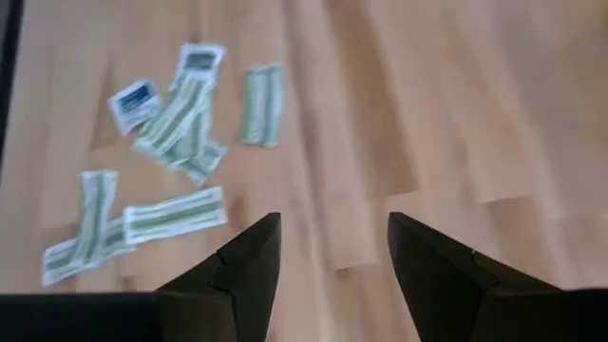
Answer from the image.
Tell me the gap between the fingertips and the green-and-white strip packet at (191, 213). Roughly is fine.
The green-and-white strip packet at (191, 213) is 20 centimeters away.
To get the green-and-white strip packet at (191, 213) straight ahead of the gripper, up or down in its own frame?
In the gripper frame, the vertical direction toward the green-and-white strip packet at (191, 213) is down.
